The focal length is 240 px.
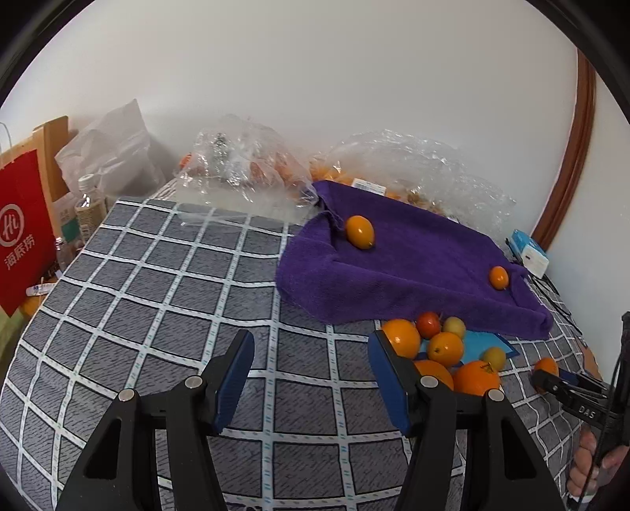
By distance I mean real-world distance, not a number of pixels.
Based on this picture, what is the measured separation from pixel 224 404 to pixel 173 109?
0.570 meters

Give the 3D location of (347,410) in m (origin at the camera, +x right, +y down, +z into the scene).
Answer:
(0.022, 0.084, 0.130)

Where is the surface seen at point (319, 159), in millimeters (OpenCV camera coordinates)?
(14, -202, 399)

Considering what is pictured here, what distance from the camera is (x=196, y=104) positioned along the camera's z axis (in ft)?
1.224

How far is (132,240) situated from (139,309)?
0.092m

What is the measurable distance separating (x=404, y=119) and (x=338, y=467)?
21.46 inches

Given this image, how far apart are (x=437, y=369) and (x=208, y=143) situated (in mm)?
365

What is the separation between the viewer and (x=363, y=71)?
34.1 centimetres

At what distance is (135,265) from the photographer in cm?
17.2

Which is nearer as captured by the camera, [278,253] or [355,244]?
[278,253]

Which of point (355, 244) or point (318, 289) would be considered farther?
point (355, 244)

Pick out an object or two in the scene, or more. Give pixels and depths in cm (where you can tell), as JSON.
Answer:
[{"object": "towel", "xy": [413, 267], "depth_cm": 26.5}, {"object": "red paper bag", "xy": [24, 240]}]

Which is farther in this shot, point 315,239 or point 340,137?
point 340,137

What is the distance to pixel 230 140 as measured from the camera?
0.297m

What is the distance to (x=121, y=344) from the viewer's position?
11.8 centimetres

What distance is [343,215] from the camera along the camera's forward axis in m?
0.319

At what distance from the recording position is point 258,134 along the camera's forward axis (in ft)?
1.029

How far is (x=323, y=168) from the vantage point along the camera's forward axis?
15.50 inches
